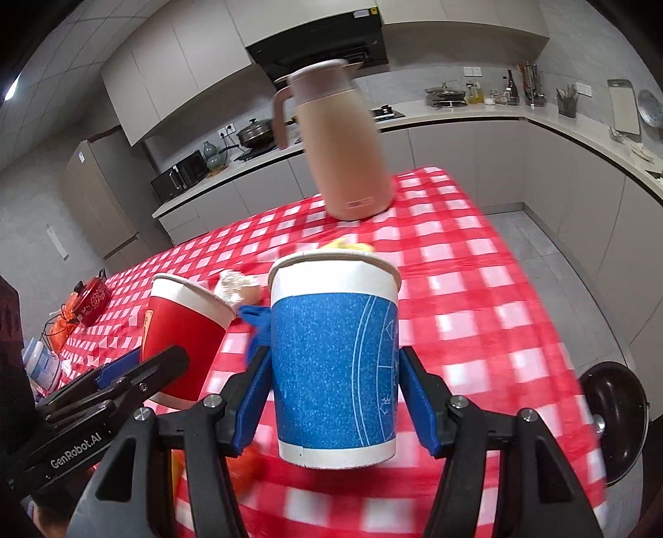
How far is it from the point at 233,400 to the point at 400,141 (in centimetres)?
161.4

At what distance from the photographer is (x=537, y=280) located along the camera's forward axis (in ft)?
3.65

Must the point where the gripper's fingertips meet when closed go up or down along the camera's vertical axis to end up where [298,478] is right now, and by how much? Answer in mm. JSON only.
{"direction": "down", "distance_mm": 119}

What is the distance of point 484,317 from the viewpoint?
0.21m

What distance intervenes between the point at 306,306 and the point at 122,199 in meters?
2.38

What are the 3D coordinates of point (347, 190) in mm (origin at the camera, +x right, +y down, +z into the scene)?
(20, -143, 369)

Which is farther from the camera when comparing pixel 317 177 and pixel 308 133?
pixel 317 177

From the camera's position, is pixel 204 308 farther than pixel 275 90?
No

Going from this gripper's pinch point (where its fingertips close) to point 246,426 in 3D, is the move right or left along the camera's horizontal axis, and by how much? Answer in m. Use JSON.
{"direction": "left", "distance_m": 0.029}

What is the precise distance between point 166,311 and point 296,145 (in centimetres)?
156.1

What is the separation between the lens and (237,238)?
511mm

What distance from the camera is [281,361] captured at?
9.4 cm

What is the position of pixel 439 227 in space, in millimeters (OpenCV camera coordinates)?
(148, -80, 328)

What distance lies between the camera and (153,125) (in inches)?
53.04

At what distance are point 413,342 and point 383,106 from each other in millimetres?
1836

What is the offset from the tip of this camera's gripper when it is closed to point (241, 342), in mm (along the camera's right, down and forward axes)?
(-113, 34, 160)

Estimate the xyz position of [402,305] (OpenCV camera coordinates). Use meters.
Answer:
(0.071, 0.021, 0.256)

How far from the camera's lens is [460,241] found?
0.29 metres

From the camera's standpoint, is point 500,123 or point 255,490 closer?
point 255,490

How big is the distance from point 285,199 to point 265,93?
94.8 centimetres

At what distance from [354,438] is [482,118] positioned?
1807 mm

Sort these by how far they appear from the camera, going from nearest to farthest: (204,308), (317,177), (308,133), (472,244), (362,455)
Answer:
(362,455) < (204,308) < (472,244) < (308,133) < (317,177)

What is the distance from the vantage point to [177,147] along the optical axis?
1.81m

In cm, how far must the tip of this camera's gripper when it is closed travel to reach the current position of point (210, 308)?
7.9

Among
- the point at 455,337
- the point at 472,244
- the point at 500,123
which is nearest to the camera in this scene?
the point at 455,337

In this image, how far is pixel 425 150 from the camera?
1359 mm

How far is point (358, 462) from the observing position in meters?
0.08
